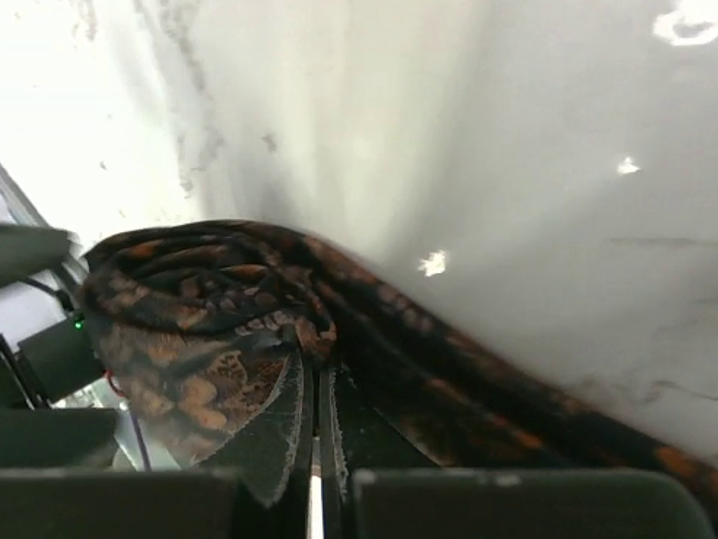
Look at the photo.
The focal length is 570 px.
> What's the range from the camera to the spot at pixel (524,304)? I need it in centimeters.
9.8
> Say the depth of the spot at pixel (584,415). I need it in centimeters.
9.6
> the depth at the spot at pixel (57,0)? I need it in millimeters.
211
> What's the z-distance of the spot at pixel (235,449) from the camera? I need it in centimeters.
8.3
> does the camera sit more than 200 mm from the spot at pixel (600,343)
no
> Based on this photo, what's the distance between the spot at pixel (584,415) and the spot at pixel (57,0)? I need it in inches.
9.0
